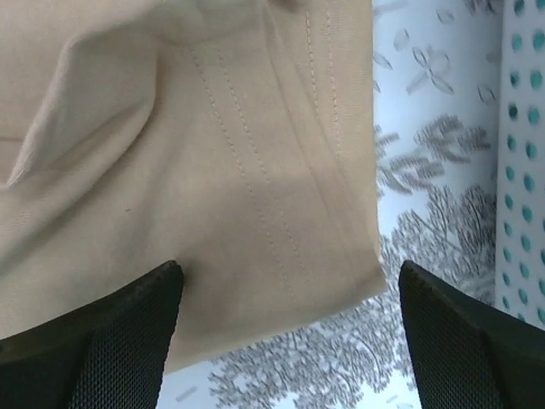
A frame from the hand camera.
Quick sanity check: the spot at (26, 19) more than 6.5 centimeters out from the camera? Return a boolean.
True

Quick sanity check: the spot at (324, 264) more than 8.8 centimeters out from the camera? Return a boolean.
True

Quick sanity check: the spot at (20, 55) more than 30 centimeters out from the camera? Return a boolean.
False

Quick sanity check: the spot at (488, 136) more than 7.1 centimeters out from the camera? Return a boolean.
True

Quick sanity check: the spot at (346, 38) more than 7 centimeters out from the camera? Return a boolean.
True

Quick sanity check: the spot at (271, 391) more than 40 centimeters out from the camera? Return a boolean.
False

